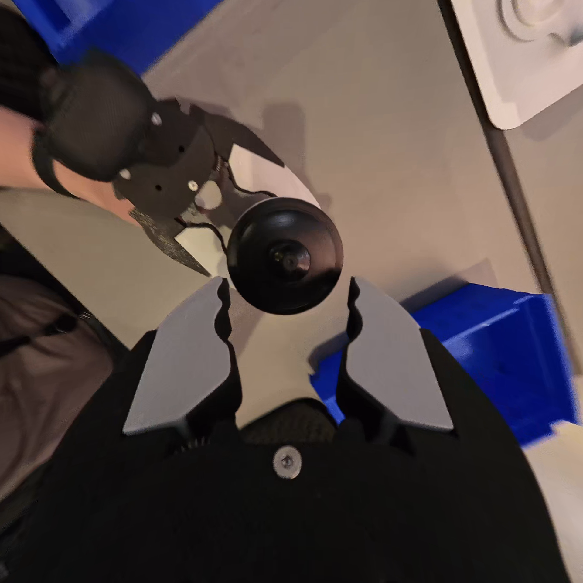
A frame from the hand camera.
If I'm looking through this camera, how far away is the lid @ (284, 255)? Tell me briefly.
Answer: Roughly 127 millimetres.
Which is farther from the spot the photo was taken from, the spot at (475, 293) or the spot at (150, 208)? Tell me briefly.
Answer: The spot at (475, 293) is deeper.
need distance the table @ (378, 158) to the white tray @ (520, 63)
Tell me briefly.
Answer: About 187 millimetres apart.
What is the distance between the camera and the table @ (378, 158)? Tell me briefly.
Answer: Estimated at 314 millimetres.
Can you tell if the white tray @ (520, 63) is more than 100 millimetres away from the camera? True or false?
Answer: true
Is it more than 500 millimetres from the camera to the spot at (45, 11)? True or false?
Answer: false
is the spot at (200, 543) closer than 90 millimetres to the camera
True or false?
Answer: true
